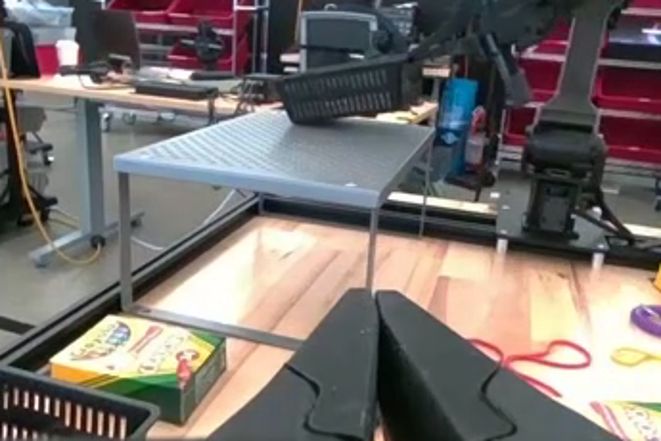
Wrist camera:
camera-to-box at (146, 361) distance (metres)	0.411
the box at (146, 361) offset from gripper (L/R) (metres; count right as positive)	-0.125
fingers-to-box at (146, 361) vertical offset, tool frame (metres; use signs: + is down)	0.176
